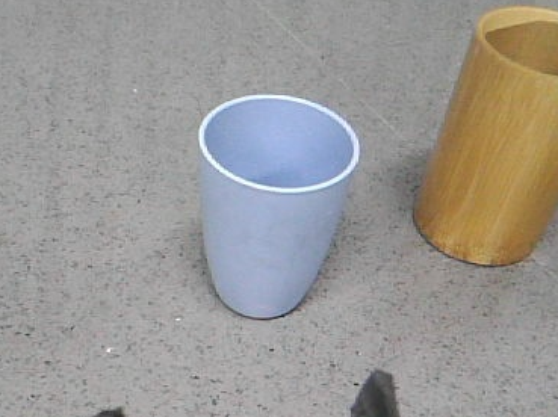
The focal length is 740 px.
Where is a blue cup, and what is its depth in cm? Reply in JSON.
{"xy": [279, 156], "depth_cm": 40.7}
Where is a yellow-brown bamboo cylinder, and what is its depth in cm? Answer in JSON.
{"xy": [540, 74], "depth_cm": 37.6}
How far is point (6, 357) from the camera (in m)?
0.390
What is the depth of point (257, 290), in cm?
39.7
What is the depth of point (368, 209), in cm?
49.7
